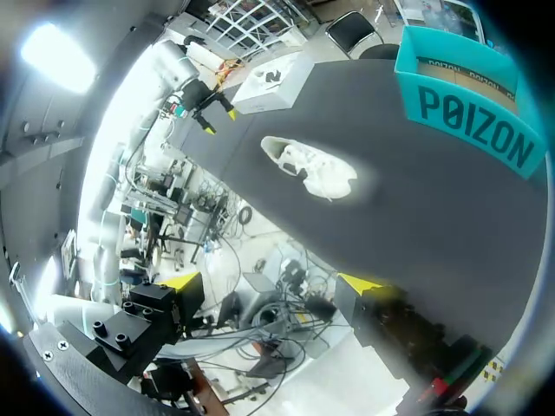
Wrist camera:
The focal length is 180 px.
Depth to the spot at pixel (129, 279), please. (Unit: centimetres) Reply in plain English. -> The z-distance from the camera to the spot at pixel (129, 279) is 296.9 centimetres.
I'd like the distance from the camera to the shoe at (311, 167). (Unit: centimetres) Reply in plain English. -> Seen from the camera, the shoe at (311, 167) lies at a depth of 41.3 centimetres.
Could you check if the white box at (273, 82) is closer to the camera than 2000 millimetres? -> yes
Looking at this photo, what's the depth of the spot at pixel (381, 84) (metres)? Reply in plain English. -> From where the picture was taken, the spot at pixel (381, 84) is about 0.391 metres away.
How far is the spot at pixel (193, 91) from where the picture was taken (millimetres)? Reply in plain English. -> Looking through the camera, the spot at pixel (193, 91) is about 412 millimetres away.
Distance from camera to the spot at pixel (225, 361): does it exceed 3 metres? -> no
